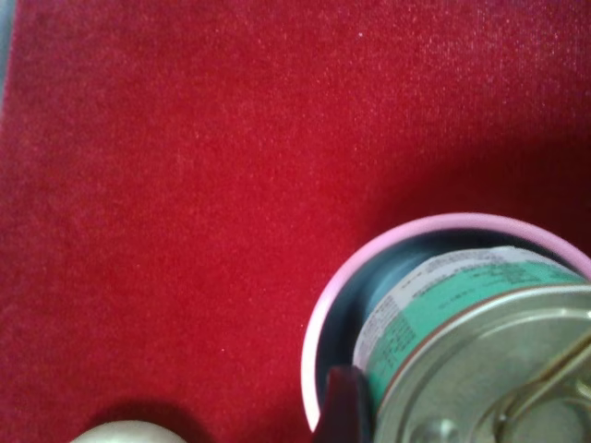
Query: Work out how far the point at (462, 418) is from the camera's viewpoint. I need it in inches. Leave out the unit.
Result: 3.6
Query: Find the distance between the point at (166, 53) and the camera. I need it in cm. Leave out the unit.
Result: 21.6
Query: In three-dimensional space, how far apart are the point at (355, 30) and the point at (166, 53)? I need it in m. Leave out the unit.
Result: 0.073
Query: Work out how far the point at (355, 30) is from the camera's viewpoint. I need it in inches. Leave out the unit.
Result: 7.8
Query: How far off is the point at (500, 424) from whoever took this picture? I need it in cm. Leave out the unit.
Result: 9.2
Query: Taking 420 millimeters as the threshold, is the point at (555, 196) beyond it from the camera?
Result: no
